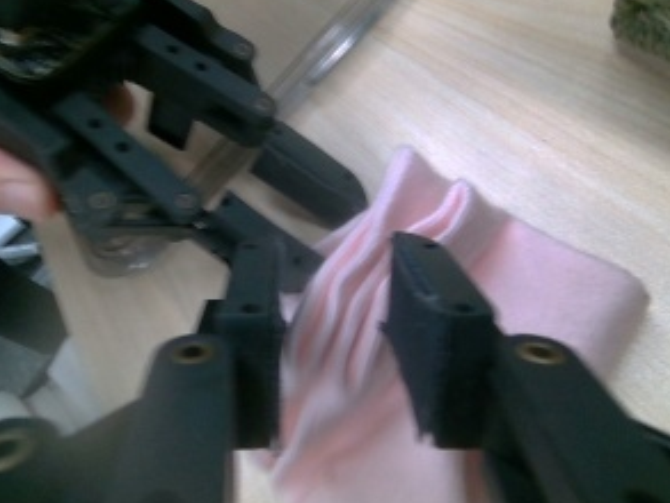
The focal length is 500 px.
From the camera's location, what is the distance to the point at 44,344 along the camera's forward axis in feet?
1.557

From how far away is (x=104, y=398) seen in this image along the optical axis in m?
0.198

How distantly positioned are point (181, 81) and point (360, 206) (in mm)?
72

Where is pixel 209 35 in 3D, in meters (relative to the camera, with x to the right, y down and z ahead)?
(-0.043, -0.074, 0.164)

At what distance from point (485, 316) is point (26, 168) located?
0.128 m

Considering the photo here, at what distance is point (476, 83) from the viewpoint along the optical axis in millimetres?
176

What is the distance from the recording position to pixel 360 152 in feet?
0.615

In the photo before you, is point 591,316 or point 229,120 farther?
point 229,120

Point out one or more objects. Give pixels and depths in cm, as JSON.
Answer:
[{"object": "sock", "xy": [540, 300], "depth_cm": 12.3}]

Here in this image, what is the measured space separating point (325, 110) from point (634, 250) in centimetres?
11.9

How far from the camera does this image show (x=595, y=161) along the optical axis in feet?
0.492

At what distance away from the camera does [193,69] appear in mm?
155

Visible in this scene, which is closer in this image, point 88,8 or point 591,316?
point 591,316

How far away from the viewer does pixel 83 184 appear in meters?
0.131

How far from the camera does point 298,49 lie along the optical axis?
0.220 meters

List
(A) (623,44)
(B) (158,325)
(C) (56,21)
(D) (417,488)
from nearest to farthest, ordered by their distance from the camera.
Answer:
(D) (417,488) < (C) (56,21) < (A) (623,44) < (B) (158,325)

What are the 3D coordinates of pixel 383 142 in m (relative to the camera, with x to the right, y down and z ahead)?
(0.017, -0.040, 0.185)

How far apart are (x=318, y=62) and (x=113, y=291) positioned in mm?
136
